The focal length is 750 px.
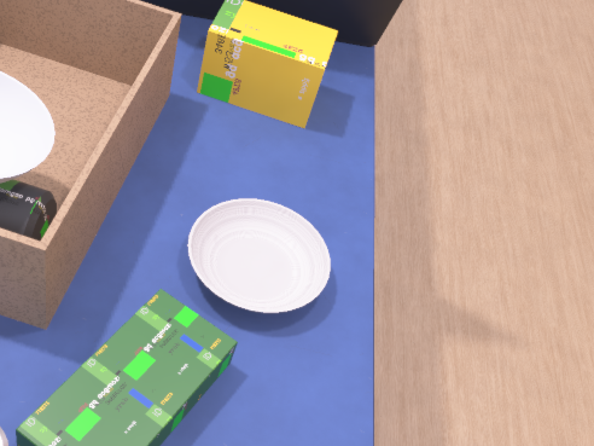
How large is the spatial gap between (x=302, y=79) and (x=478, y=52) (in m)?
1.63

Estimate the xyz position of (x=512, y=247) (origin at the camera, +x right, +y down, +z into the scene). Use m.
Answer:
(0.518, 0.060, 1.862)

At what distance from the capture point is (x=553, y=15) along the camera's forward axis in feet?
8.80

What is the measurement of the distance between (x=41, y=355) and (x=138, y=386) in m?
0.11

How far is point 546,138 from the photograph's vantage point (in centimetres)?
219.4

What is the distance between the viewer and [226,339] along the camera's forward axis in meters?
0.69

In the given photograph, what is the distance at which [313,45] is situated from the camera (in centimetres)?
93.3

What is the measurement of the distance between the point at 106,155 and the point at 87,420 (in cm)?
25.6

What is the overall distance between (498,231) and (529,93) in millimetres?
629

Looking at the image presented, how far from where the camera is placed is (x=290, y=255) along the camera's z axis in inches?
32.20

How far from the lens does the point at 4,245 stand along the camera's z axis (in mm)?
608

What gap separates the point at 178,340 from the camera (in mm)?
670

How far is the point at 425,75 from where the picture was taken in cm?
225.9

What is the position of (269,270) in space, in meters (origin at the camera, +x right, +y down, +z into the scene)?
(-0.029, 0.050, 0.799)

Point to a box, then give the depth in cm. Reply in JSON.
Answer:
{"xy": [265, 61], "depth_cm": 91.5}
